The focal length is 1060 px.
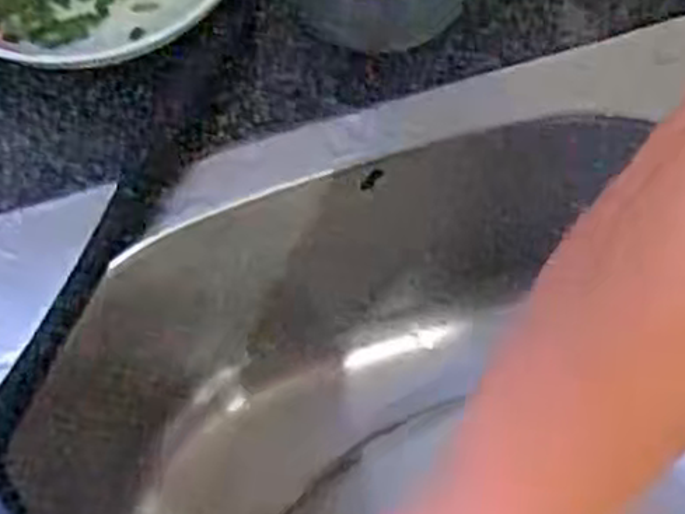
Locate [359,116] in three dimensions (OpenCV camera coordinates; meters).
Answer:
(0.007, -0.060, 0.452)

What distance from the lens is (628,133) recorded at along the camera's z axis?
1.457 ft

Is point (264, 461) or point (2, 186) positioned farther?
point (264, 461)

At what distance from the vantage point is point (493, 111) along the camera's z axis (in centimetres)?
44.9

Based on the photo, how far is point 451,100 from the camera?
0.453 meters

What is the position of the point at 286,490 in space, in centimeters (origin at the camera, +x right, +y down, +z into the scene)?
(-2.8, 12.0, 54.3)

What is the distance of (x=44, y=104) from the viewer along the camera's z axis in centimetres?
46.3

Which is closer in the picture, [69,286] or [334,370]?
[69,286]

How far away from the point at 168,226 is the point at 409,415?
17.8 centimetres

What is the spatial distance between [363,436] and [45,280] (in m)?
0.193

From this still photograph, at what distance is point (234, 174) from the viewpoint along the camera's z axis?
448 millimetres

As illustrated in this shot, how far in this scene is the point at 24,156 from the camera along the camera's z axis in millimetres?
460

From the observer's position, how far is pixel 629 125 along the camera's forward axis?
44.2cm

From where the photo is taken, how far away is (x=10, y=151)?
45.9 cm

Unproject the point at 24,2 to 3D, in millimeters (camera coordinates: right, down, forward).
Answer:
(-140, -113, 481)

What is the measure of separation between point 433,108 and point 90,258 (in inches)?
6.14

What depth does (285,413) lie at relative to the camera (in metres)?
0.549

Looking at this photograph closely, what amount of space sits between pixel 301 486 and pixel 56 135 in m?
0.214

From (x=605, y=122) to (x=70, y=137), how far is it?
229mm

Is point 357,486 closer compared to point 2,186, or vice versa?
point 2,186

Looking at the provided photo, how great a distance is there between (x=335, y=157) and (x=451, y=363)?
0.156 meters
